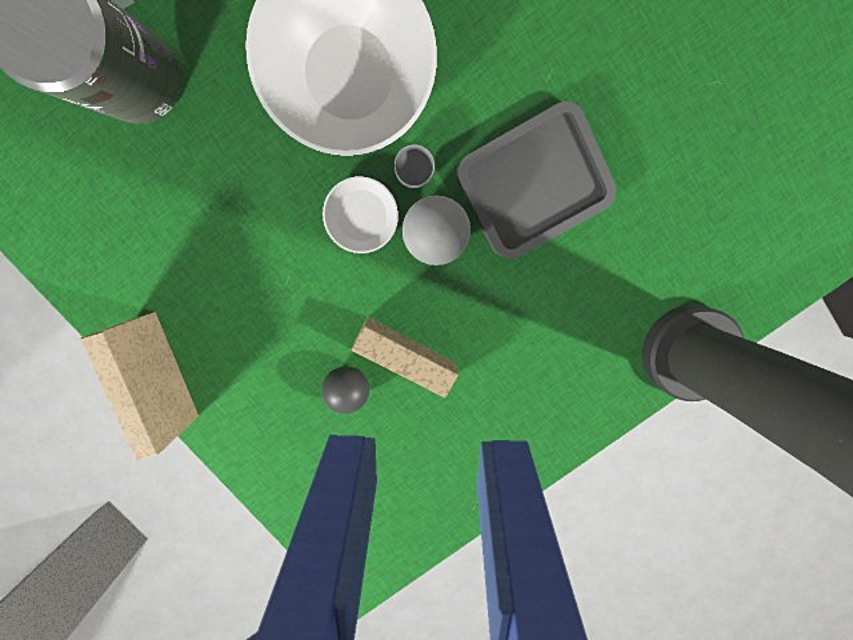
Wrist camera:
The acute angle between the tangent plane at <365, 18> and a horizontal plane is 36°.
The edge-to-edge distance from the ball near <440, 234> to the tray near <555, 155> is 11 mm.
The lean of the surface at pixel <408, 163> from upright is 90°.
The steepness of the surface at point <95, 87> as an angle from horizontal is 90°.
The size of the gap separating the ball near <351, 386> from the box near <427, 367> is 19 mm.
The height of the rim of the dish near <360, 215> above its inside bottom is 11 mm.
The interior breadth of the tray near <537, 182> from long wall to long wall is 81 mm.
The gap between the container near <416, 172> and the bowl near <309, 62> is 11 mm.
